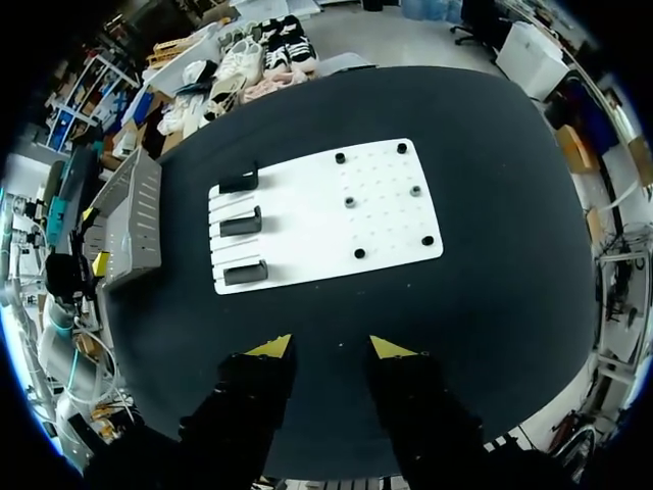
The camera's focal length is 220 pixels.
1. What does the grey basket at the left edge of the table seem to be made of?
Plastic
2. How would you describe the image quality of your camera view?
The view is a wide fisheye image with dark corners, bright enough to see the table clearly but a little soft in detail.
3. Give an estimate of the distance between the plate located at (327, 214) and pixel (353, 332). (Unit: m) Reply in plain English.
The straight-line distance between the plate located at (327, 214) and pixel (353, 332) is 0.144 m.
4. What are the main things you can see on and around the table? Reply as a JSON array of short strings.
["dark table", "white board with black pegs and black holders", "grey plastic basket", "two gripper fingers with yellow tips", "shoes", "office chair", "water jugs"]
